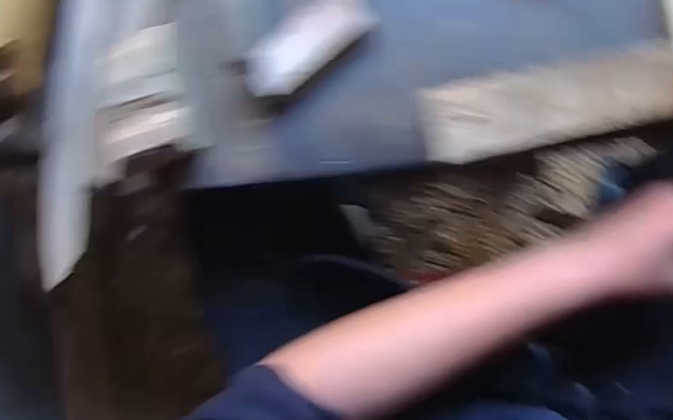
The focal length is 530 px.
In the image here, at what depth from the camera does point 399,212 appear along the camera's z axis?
0.980 meters

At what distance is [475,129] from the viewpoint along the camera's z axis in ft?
1.056

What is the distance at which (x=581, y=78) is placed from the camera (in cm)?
30.3

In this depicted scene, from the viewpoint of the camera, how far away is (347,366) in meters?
0.311

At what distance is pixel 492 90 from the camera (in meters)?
0.322

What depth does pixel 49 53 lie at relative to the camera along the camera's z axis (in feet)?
1.499

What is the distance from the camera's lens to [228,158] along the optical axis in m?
0.388

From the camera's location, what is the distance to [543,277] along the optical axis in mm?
319

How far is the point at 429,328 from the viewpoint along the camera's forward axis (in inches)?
12.41
